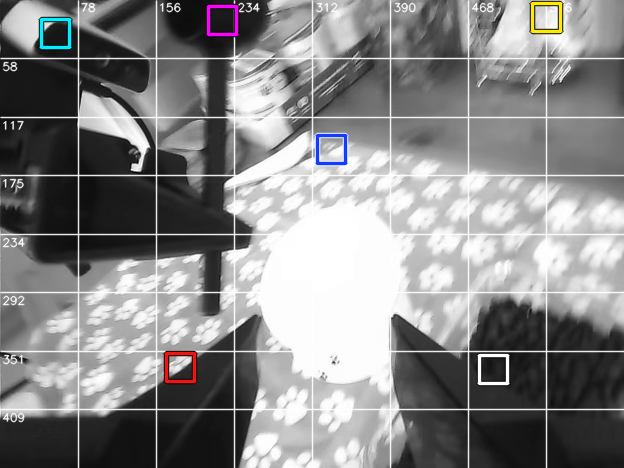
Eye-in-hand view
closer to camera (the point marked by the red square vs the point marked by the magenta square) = The point marked by the magenta square.
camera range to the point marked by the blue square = 65.6 cm.
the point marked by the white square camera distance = 31.0 cm.
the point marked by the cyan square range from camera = 21.2 cm.
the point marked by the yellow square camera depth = 52.1 cm.
